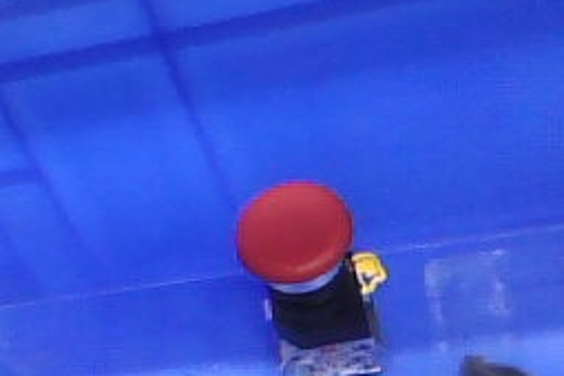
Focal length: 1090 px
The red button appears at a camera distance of 14 inches.
